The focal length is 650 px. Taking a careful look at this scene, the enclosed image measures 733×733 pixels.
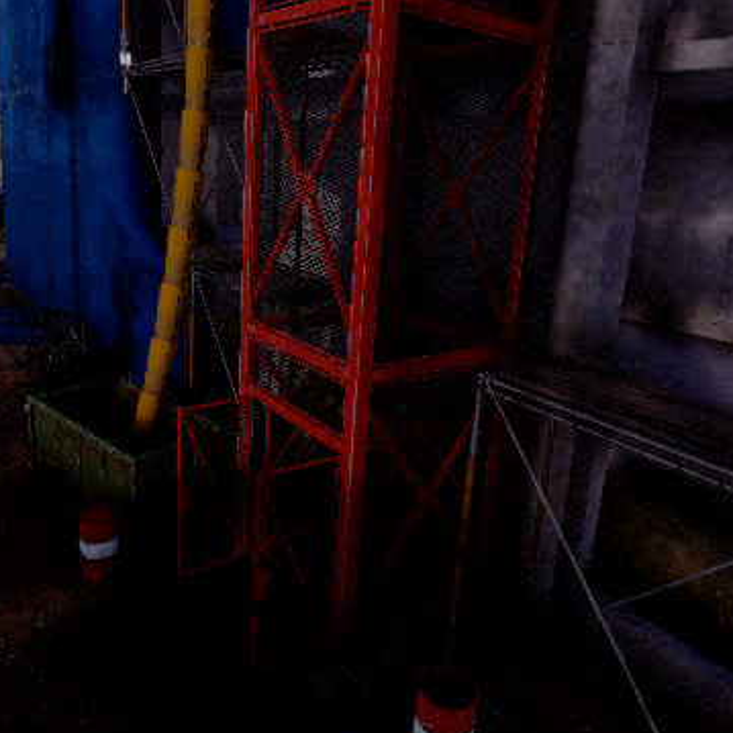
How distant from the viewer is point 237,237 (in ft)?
65.3

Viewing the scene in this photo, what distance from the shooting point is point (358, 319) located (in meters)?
7.11

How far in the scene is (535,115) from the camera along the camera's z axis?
791 cm

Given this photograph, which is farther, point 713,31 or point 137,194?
point 137,194

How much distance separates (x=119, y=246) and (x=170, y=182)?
13088 millimetres

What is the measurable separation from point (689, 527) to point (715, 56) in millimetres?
7683

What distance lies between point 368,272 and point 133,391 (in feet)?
25.8

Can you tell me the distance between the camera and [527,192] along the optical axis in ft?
27.0

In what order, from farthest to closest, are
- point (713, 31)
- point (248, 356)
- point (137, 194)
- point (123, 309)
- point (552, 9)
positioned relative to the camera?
point (123, 309) → point (137, 194) → point (713, 31) → point (248, 356) → point (552, 9)

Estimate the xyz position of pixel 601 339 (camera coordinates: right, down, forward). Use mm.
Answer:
(3002, -366, 8296)

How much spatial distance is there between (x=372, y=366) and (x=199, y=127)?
605 centimetres

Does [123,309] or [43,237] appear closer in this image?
[123,309]

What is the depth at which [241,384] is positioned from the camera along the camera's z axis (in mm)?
9546

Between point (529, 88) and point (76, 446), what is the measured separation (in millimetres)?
9060

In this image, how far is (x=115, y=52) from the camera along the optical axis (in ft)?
50.0

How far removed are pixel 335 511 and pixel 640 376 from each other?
4.29m

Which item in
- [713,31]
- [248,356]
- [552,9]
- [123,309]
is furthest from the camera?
[123,309]

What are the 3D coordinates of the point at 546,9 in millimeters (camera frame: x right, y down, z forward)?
(2166, -4315, 7549)

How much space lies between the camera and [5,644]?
861 centimetres

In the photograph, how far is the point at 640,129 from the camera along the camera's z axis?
24.9 feet

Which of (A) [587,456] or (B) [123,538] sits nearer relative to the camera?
(A) [587,456]

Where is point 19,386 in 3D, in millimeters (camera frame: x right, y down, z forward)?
(-8992, 464, 17135)

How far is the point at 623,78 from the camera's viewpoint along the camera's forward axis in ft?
23.9
